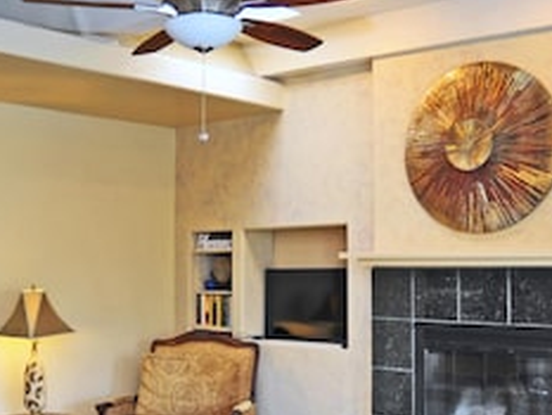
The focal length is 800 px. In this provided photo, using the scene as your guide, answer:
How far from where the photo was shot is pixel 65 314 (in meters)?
5.67

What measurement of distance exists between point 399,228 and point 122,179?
2.30 meters

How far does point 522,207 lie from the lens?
435 centimetres

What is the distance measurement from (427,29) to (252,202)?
1856 millimetres

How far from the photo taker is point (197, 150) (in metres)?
6.31

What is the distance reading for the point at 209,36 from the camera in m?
2.84

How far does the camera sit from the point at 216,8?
278 centimetres

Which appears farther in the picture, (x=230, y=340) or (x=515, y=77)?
(x=230, y=340)

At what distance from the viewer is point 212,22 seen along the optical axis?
2.79 meters

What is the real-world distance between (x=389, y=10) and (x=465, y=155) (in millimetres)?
984

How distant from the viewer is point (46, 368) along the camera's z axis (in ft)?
18.1

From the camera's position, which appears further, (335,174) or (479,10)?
(335,174)

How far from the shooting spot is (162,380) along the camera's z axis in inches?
215

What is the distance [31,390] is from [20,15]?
228 cm

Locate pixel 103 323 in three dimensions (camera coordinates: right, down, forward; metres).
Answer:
(-1.28, 0.87, 5.89)

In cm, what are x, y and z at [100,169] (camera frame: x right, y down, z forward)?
(-129, -27, 597)

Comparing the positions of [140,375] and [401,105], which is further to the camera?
[140,375]

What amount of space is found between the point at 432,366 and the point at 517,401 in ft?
1.84

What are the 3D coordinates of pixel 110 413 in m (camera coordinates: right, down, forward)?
(-1.10, 1.38, 5.25)

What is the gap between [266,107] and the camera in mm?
5641

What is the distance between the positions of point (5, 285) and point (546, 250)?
11.4 ft
